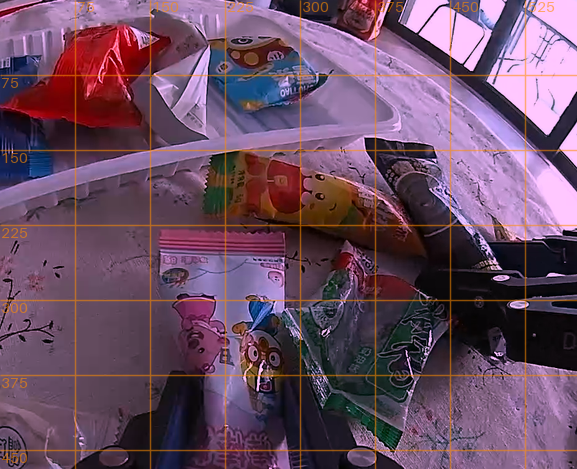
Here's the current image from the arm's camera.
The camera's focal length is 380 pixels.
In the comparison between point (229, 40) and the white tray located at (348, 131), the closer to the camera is the white tray located at (348, 131).
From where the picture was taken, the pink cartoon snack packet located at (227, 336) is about 113 mm away.
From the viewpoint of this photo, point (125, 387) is 118 mm away.
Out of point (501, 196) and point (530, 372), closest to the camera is point (530, 372).
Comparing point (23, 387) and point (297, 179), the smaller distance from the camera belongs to point (23, 387).
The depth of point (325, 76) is 258 mm.
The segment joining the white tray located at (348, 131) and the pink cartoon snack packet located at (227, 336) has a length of 145 mm.
